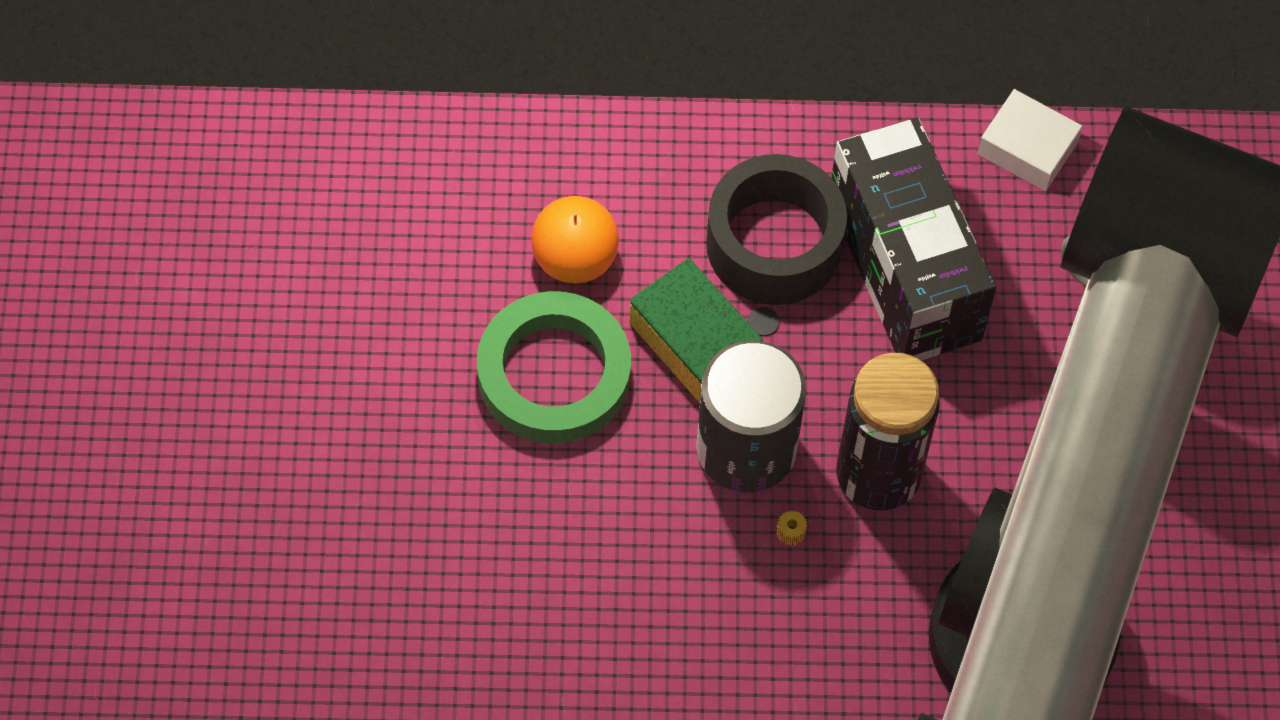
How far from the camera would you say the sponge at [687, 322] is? Maybe 2.28m.
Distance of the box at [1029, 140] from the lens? The depth is 2.36m.
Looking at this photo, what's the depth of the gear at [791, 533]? 2.23m from the camera.
